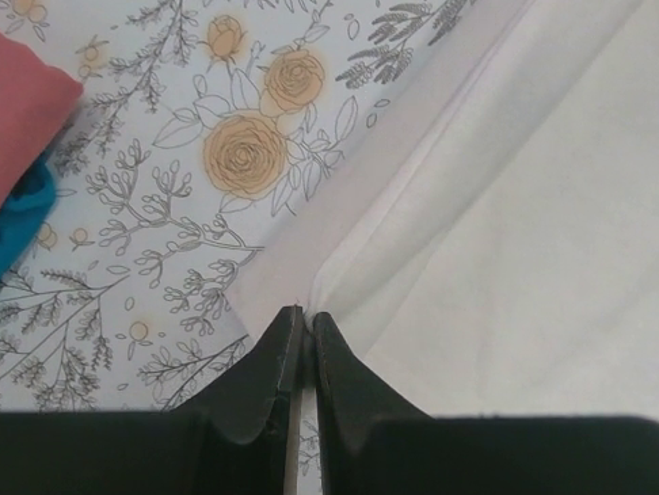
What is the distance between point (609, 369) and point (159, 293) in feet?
0.648

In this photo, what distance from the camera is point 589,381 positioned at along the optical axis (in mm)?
218

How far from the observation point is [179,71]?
0.249 m

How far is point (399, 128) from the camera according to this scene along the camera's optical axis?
230mm

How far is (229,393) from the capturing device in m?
0.086

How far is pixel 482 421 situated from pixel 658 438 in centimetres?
1.1

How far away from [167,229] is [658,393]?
0.220m

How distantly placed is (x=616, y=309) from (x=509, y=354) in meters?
0.046

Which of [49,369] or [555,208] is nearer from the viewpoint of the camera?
[555,208]

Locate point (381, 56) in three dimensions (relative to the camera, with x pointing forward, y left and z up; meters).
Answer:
(0.237, -0.023, 0.084)

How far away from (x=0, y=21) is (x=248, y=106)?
0.138 m

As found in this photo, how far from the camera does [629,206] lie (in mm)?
219

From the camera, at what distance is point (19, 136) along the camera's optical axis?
21.7cm

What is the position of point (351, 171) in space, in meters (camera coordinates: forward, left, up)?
(0.234, -0.010, 0.033)

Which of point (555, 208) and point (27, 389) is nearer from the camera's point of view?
point (555, 208)

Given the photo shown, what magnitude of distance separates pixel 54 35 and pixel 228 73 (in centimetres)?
9.2

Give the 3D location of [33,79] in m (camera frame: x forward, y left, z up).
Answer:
(0.215, 0.123, 0.070)

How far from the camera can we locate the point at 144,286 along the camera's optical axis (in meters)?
0.248

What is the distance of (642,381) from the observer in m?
0.215

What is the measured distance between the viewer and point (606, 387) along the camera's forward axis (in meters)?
0.217

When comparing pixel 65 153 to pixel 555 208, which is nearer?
pixel 555 208
